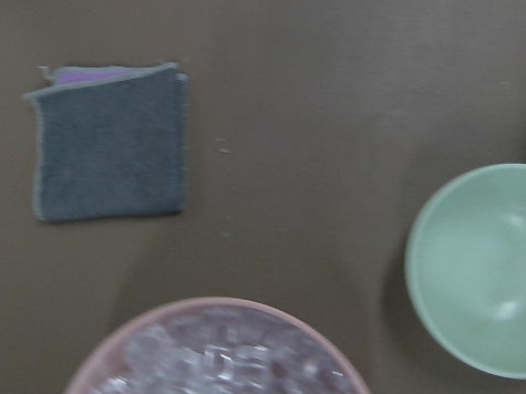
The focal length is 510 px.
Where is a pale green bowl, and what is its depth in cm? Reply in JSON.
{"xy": [507, 255], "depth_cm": 37.2}
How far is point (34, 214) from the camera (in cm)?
43.5
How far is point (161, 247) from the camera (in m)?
0.416
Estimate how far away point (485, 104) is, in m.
0.398
